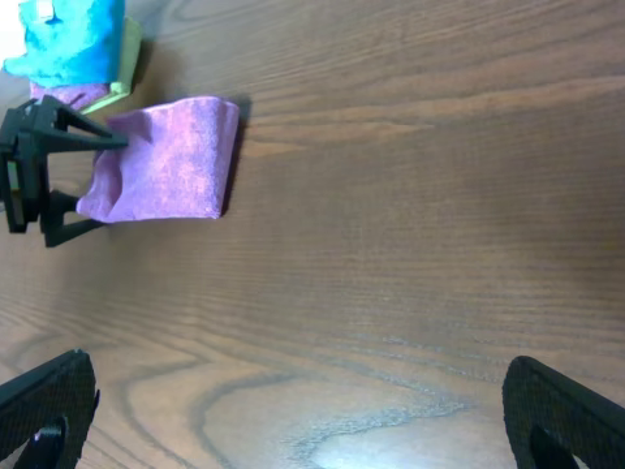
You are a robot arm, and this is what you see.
Input: Along the gripper's pointing direction, would the purple fabric at (x=159, y=180) lie beyond a 220 millimeters advance?
Output: yes
Input: Is the purple fabric at (x=159, y=180) found on the right side of the jaws from the camera's view?
Output: no
